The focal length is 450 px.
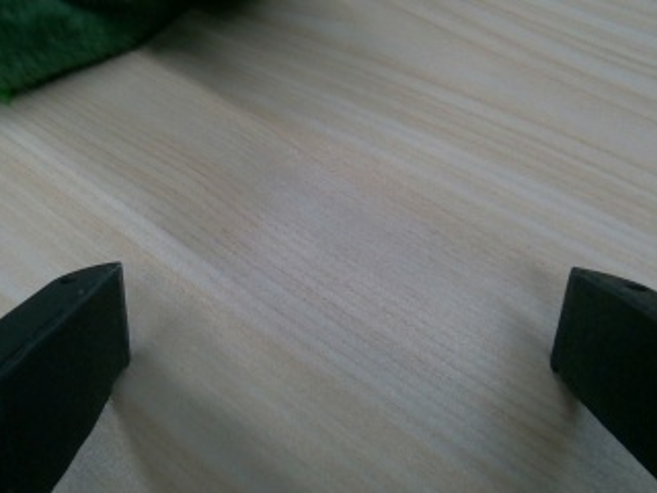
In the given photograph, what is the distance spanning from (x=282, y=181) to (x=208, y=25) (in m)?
0.069

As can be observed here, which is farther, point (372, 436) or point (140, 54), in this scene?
point (140, 54)

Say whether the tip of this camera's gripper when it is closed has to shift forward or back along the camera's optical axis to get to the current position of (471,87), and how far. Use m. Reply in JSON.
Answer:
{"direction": "forward", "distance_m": 0.027}

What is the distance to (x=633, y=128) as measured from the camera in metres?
0.136

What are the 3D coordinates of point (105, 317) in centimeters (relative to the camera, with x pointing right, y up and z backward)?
(-3.7, -1.2, -7.2)

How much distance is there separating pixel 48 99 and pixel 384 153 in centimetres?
10.2

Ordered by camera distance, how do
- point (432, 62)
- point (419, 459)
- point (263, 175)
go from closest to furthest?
1. point (419, 459)
2. point (263, 175)
3. point (432, 62)

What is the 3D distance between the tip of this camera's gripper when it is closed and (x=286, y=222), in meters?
0.017

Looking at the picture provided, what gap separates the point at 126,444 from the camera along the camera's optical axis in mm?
87

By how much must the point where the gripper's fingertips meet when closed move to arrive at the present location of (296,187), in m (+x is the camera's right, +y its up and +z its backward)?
(-0.009, 0.022, -0.006)

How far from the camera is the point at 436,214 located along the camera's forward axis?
4.63 inches

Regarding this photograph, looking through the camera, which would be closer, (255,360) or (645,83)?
(255,360)

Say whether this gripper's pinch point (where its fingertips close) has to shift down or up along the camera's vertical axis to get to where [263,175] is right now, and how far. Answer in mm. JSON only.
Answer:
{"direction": "up", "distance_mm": 26}

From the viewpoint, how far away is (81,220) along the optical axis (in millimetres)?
110

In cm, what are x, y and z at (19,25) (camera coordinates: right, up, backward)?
(-8.5, 6.1, -11.6)

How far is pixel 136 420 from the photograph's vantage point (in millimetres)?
90

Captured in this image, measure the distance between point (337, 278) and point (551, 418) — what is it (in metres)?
0.054

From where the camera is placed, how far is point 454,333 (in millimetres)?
103

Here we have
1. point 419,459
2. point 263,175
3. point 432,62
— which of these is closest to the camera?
point 419,459

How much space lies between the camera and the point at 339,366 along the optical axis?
0.098 m

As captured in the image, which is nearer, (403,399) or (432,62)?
(403,399)

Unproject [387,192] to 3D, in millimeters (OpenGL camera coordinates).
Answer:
(15, 14, -120)

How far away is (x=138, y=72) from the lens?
13.5cm

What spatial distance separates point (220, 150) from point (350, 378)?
7.0 cm

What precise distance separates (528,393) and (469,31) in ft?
0.381

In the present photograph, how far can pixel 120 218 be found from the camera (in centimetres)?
11.1

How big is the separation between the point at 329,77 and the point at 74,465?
0.121 meters
